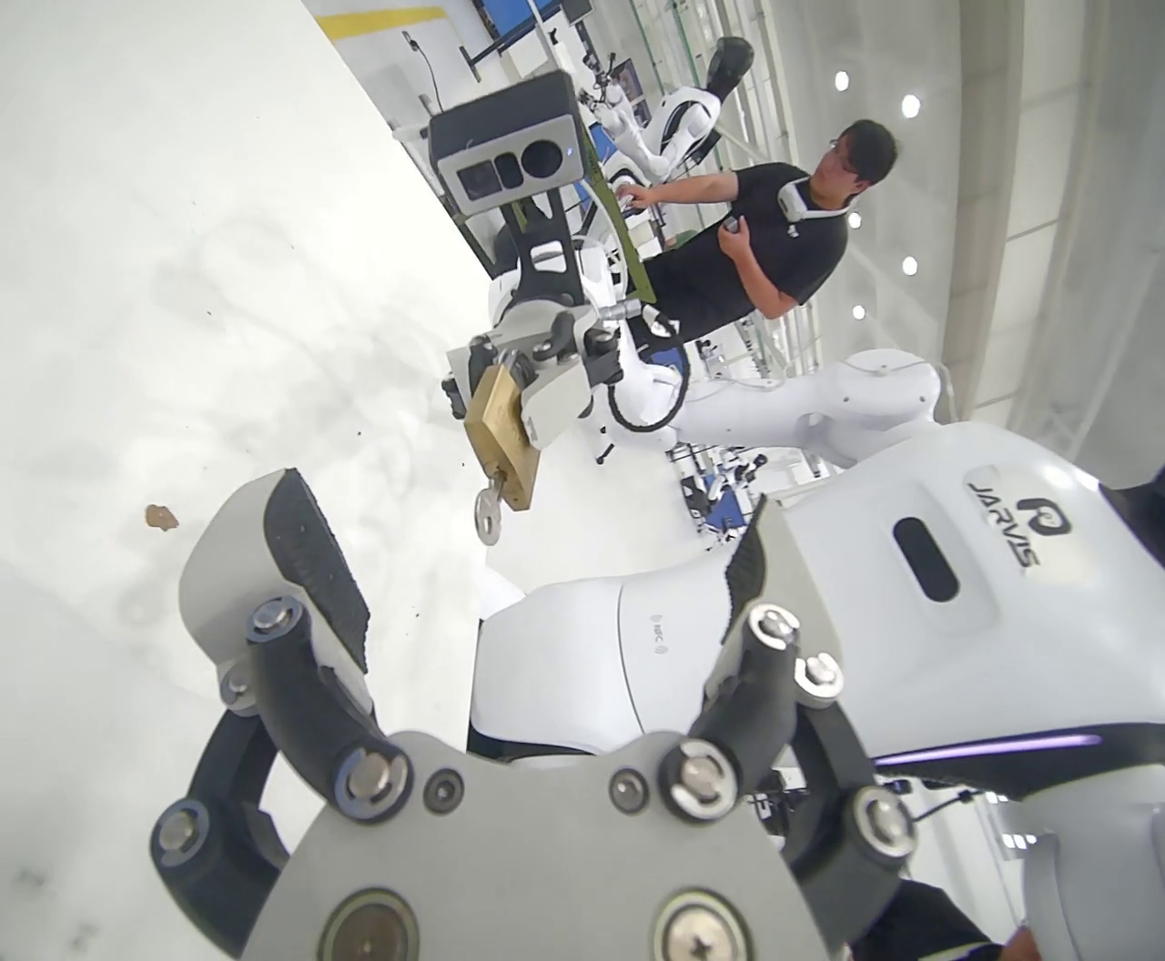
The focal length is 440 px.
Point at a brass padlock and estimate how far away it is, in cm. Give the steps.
Location: (502, 435)
Opposite edges: (481, 375), (524, 509)
Size in the image = sqrt((524 - 481)^2 + (509 - 375)^2) = 141 px
Actual size: about 5.0 cm
Depth = focal length * actual size / size in the image = 440 * 5.0 / 141 = 15.6 cm
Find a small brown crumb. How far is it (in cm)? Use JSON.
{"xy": [161, 517], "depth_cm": 19.3}
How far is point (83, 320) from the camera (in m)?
0.18
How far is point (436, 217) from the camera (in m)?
0.56
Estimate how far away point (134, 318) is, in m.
0.21
